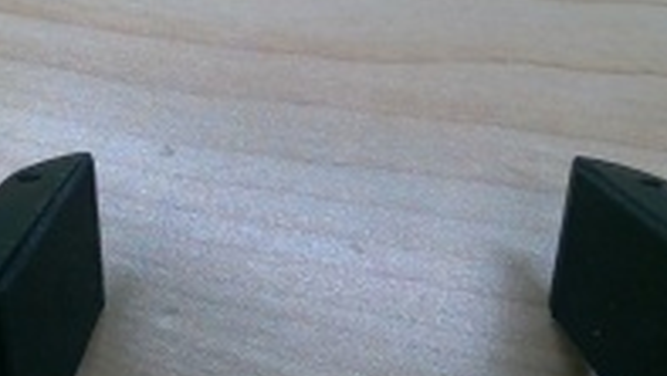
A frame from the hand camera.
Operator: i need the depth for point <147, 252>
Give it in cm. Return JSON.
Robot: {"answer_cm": 10.9}
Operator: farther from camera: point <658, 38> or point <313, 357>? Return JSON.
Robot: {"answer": "point <658, 38>"}
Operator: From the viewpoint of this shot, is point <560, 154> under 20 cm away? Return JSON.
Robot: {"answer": true}
